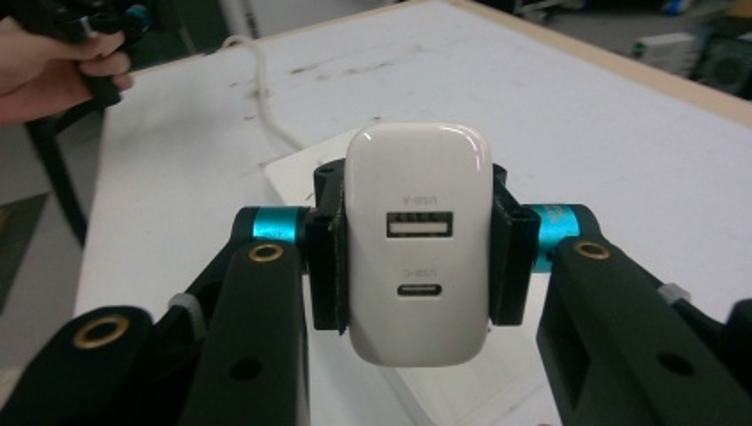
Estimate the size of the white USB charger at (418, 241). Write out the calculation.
Real size ~ 6.0 cm
Endpoints: (418, 123), (418, 366)
Apparent size = 366 - 123 = 243 px
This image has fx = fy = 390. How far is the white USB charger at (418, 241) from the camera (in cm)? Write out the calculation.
Depth = focal length * real size / apparent size = 390 * 6.0 / 243 = 9.6 cm
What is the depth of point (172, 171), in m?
0.347
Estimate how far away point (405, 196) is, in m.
0.093
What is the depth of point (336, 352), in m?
0.203
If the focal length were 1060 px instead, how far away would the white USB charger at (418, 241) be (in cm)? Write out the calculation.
Depth = focal length * real size / apparent size = 1060 * 6.0 / 243 = 26.2 cm
